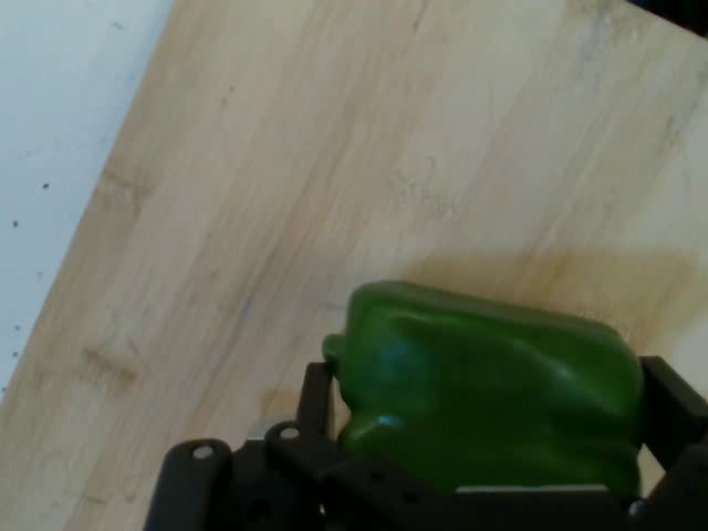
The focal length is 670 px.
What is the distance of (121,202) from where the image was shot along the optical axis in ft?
0.791

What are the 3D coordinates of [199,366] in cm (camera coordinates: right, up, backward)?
(-5.7, -3.7, -24.5)

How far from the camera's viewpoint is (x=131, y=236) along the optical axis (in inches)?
9.66

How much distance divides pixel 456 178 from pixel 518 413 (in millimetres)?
93

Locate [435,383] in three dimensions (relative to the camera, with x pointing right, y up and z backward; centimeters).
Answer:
(1.9, -2.8, -15.9)

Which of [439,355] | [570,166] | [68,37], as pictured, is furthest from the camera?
[68,37]

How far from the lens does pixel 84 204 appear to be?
0.266 meters

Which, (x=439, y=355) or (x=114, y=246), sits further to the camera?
(x=114, y=246)

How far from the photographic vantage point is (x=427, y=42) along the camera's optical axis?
222 mm

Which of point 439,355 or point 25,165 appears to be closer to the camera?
point 439,355

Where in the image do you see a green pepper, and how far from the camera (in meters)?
(487,388), 0.158 meters

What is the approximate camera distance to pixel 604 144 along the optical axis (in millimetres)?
213

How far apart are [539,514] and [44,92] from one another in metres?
0.245

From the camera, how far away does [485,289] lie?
0.731 ft

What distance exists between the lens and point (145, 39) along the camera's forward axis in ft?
0.835

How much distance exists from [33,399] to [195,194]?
104mm

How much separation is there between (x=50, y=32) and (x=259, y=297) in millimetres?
134

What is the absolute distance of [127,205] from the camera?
24.1 centimetres
